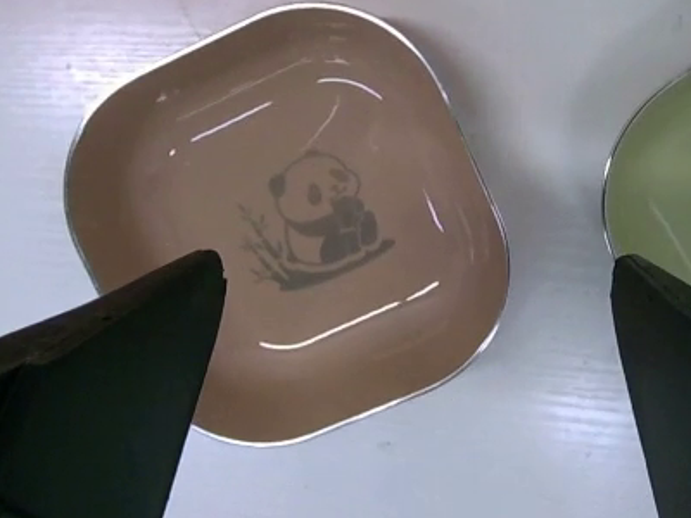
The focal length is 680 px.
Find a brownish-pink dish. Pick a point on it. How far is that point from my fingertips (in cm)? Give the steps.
Where the fingertips would meet: at (413, 268), depth ≈ 14.9 cm
Brownish-pink dish: at (296, 147), depth ≈ 26.5 cm
Forward = object depth - fingertip depth = 26.5 - 14.9 = 11.6 cm
Right of the fingertips ≈ -5.0 cm
Down from the fingertips ≈ -3.2 cm
Straight-line distance = √(forward² + right² + down²) = √(11.6² + (-5.0)² + (-3.2)²) = 13.0 cm
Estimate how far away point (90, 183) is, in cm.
24.4
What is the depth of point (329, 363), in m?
0.27
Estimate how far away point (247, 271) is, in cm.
27.2
